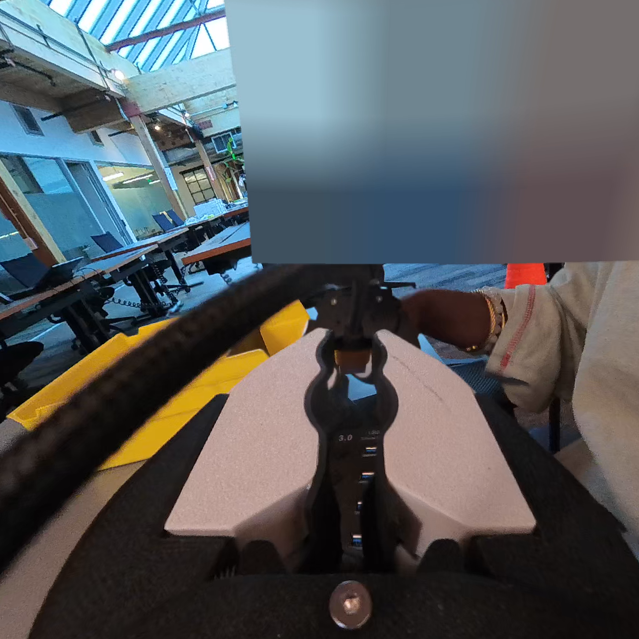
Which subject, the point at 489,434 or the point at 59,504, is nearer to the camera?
the point at 59,504

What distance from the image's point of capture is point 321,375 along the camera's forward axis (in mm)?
100

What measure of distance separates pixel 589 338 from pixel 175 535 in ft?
0.907

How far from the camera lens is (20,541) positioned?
0.125 ft

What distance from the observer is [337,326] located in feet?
1.005

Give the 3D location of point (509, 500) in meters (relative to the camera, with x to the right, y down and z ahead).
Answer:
(0.036, 0.034, 0.060)

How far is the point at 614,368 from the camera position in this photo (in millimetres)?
197

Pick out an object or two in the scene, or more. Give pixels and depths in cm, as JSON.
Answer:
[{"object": "black hub", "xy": [355, 477], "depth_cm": 26.4}]

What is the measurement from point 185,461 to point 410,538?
5.0cm

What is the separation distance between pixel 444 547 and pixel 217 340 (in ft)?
0.162

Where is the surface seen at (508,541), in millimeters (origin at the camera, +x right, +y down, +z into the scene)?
(33, 38, 54)

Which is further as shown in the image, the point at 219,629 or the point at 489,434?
the point at 489,434

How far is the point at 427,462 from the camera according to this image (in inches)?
2.75

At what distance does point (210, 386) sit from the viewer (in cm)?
36.8

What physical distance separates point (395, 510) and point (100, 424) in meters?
0.053

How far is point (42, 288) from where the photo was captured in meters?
2.519

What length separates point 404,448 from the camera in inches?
2.90
